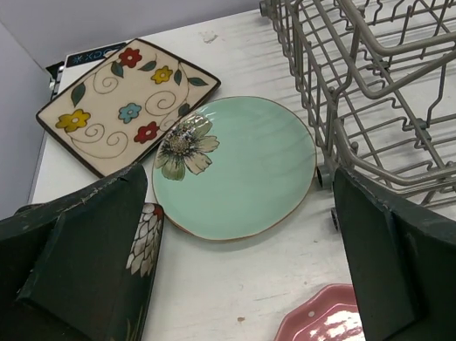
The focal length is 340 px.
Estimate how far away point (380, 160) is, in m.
0.397
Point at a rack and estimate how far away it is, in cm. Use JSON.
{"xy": [405, 26], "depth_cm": 44.7}
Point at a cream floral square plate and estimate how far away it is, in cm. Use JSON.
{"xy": [112, 116], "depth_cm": 50.6}
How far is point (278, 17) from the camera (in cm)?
48.9
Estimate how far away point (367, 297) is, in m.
0.105
